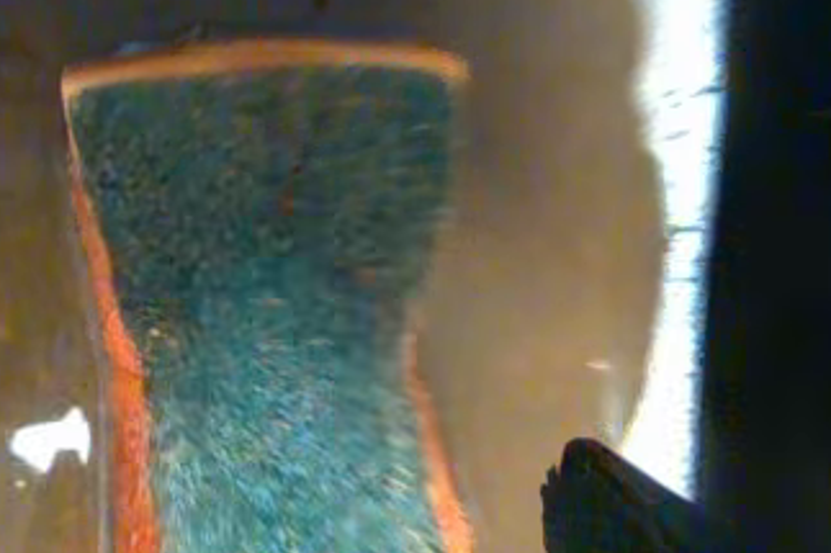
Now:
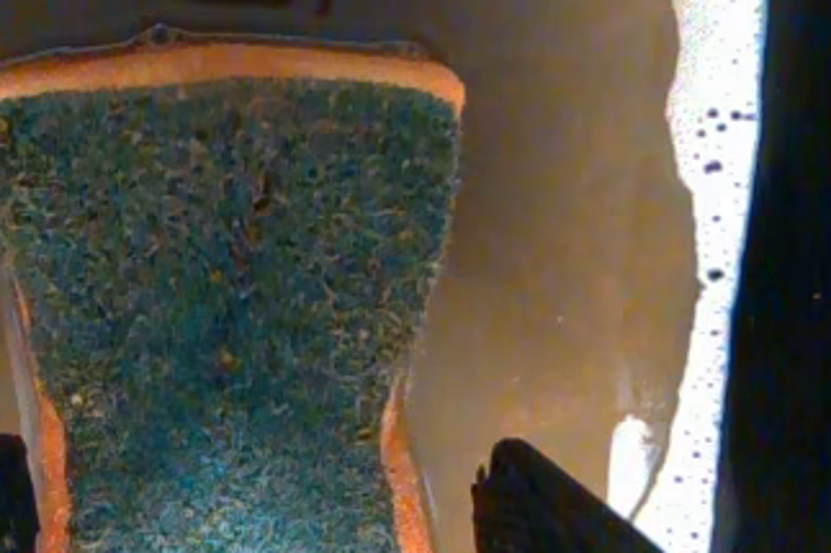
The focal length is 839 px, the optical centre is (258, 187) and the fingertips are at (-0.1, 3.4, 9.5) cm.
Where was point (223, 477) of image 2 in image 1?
[272, 403]
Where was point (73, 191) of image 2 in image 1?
[147, 160]
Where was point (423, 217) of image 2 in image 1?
[431, 174]
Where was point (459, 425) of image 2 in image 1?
[469, 363]
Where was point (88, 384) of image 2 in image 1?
[164, 320]
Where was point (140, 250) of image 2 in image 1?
[201, 209]
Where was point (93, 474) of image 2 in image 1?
[170, 396]
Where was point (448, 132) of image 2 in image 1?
[449, 103]
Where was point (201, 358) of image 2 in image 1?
[252, 301]
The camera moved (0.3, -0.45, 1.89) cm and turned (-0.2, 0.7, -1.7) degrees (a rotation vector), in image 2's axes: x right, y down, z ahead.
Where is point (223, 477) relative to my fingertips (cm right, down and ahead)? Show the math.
Match in image 1: (272, 403)
Lens distortion: small
With the camera's turn undone = (272, 403) rotated by (0.2, -0.7, 1.7) degrees = (255, 400)
Shift in y = 400 − 477 = -77 px
Pixels from centre = 400 − 187 = 213 px
Depth = (focal length × move down − pixels from centre × move ahead) / shift = (839 × (-0.45) − 213 × 1.89) / (-77) = (-377.55 − 402.57) / (-77) = -780.12 / (-77) = 10.1 cm
Right of the camera = (x − centre x) × depth / focal length = (223 − 258) × 10.1 / 839 = -0.4 cm
Down from the camera = (y − centre y) × depth / focal length = (477 − 187) × 10.1 / 839 = 3.5 cm
From the fingertips = (right, down, depth) − fingertips = (-0.4, 3.5, 10.1) − (-0.1, 3.4, 9.5) = (-0.3, 0.1, 0.6) cm
If I closed now, would that point be between the fingertips? yes
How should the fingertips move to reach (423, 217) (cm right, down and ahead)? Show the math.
Match in image 1: (431, 174)
Lens distortion: small
With the camera's turn undone = (431, 174) rotated by (0.2, -0.7, 1.7) degrees = (421, 176)
Shift in y = 176 − 217 = -41 px
Pixels from centre = 176 − 187 = -11 px
Depth = (focal length × move down − pixels from centre × move ahead) / shift = (839 × (-0.45) − (-11) × 1.89) / (-41) = (-377.55 − (-20.79)) / (-41) = -356.76 / (-41) = 8.7 cm
Right of the camera = (x − centre x) × depth / focal length = (423 − 258) × 8.7 / 839 = 1.7 cm
Down from the camera = (y − centre y) × depth / focal length = (217 − 187) × 8.7 / 839 = 0.3 cm
From the fingertips = (right, down, depth) − fingertips = (1.7, 0.3, 8.7) − (-0.1, 3.4, 9.5) = (1.8, -3.1, -0.8) cm
If I closed now, would that point be between the fingertips? no
